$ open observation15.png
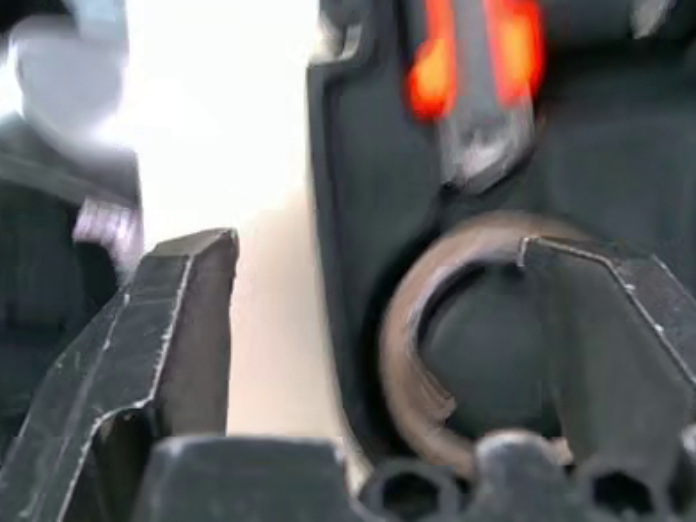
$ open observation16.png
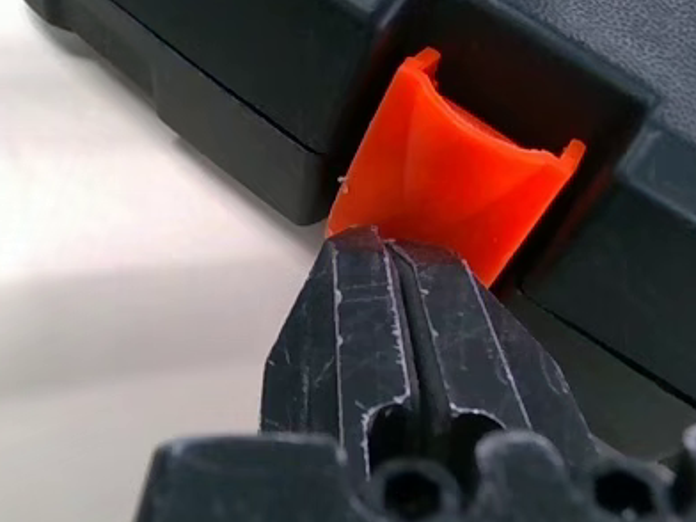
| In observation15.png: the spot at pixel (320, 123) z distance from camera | 0.162 metres |
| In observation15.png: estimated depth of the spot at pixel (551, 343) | 0.113 metres |
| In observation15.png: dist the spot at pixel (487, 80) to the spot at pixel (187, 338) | 0.111 metres |
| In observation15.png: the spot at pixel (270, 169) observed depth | 0.190 metres |
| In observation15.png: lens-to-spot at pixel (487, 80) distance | 0.160 metres |
